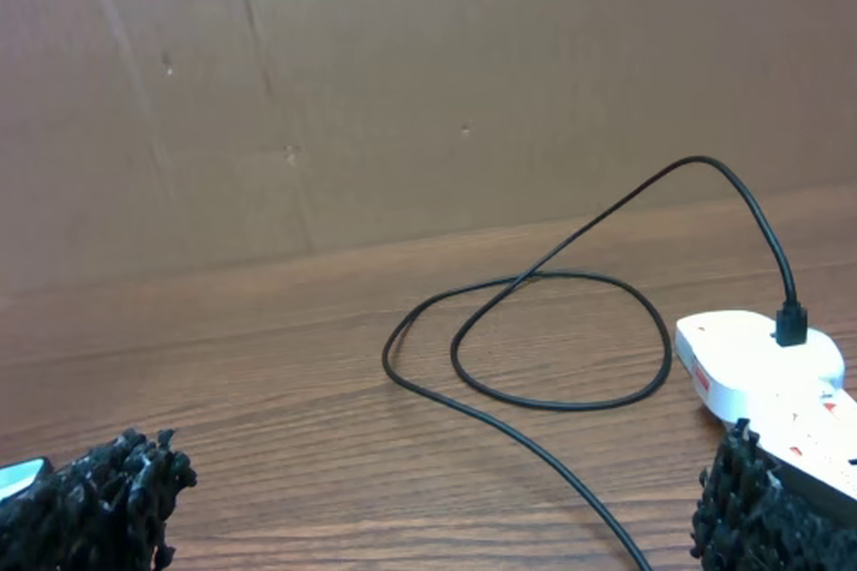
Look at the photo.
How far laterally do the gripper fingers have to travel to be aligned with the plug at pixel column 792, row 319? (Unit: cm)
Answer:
17.9 cm right
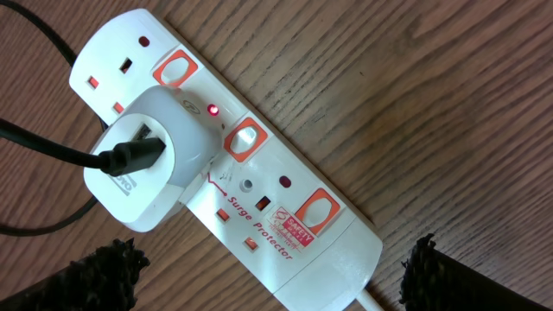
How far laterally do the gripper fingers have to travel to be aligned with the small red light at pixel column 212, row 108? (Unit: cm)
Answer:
3.4 cm left
